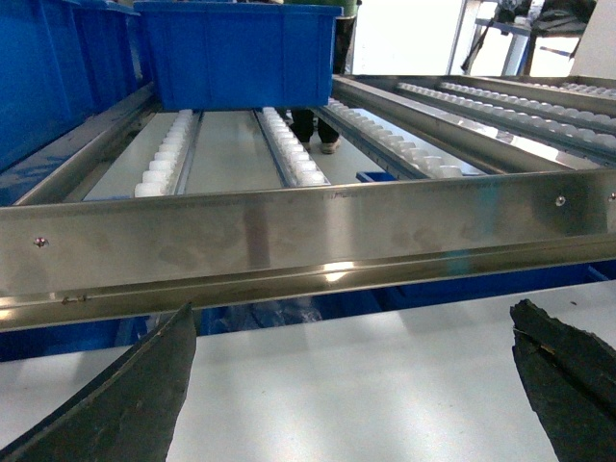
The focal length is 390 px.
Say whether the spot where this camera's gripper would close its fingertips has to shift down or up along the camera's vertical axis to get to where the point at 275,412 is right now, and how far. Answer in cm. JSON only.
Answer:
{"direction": "down", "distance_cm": 12.4}

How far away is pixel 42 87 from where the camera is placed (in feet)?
1.48

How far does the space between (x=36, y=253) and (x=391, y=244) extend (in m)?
0.25

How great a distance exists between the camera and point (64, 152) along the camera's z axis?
14.72 inches

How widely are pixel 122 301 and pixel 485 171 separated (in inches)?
15.88

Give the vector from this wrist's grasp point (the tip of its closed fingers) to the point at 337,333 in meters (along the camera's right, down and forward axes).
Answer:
(0.012, 0.075, 0.299)

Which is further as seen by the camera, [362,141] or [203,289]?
[362,141]

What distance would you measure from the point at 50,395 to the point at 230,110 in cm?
55.5

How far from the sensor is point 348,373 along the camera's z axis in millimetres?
361

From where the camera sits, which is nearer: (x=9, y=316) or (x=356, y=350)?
(x=9, y=316)

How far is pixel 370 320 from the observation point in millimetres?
416

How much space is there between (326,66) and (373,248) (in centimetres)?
54.4

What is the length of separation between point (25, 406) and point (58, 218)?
0.18m

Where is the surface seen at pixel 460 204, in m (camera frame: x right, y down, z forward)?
(0.114, -0.027, 0.309)

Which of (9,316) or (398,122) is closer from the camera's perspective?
(9,316)

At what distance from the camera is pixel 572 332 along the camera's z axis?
8.4 centimetres

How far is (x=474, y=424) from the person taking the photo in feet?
1.07

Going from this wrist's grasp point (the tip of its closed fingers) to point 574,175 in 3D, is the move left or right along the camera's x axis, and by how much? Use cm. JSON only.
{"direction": "right", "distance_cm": 20.7}

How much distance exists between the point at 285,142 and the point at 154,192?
21.7cm

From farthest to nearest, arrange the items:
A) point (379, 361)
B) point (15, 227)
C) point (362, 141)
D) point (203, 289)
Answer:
1. point (362, 141)
2. point (379, 361)
3. point (203, 289)
4. point (15, 227)

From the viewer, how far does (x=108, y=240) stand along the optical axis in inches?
10.19

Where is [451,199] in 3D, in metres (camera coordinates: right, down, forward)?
(0.106, -0.031, 0.305)

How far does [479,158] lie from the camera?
0.48 meters

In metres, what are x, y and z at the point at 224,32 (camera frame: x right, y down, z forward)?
(-0.158, -0.353, 0.659)

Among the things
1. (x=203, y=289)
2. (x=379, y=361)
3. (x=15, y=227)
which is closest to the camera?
(x=15, y=227)

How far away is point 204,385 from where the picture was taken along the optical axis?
1.123ft

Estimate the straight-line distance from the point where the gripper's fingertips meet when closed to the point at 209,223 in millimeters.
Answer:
191
